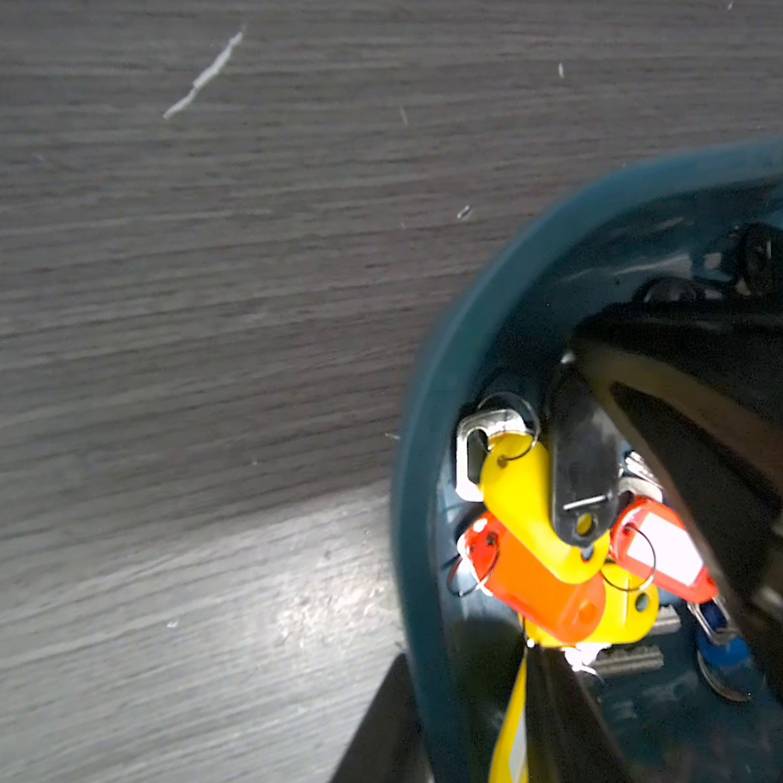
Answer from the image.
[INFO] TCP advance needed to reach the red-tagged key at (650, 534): 3.6cm.
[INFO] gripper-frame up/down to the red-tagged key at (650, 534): Up 0.3cm.
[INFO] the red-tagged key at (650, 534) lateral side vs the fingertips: Right.
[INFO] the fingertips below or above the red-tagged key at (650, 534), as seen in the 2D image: Below.
